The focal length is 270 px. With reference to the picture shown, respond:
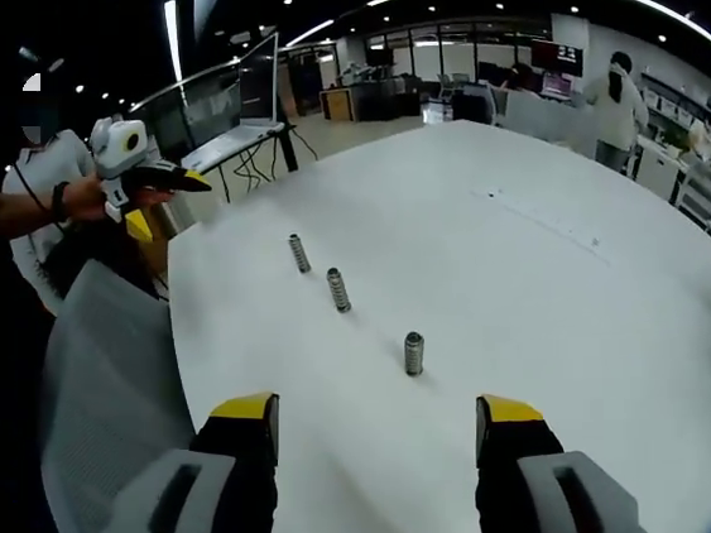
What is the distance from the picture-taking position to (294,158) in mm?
815

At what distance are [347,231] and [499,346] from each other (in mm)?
285

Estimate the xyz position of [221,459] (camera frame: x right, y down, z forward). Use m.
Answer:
(-0.040, 0.054, 0.055)

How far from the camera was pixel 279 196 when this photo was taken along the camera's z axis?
0.596m

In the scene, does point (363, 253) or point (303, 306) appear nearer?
point (303, 306)

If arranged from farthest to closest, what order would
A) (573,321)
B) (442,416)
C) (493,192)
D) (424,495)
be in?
1. (493,192)
2. (573,321)
3. (442,416)
4. (424,495)

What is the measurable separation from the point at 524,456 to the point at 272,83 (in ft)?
2.259

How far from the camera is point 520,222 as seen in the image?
0.380 m

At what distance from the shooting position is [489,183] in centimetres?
49.4

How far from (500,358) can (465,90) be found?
5190 millimetres

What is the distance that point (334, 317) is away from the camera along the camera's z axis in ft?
0.989

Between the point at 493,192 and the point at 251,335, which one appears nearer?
the point at 251,335

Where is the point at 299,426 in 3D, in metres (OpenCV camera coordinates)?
(-0.053, 0.145, 0.210)

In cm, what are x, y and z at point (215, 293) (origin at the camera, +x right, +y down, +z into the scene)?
(-21.8, 3.9, 37.4)

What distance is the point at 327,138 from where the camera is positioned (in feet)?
12.667

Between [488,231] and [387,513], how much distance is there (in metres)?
0.385

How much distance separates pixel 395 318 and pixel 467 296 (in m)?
0.090

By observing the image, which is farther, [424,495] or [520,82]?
[520,82]

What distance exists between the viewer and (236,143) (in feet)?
1.838

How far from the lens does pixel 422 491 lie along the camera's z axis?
0.489ft

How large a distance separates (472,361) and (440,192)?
1.153 ft

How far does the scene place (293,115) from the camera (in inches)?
210.33

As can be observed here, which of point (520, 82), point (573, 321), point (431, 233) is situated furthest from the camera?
point (520, 82)
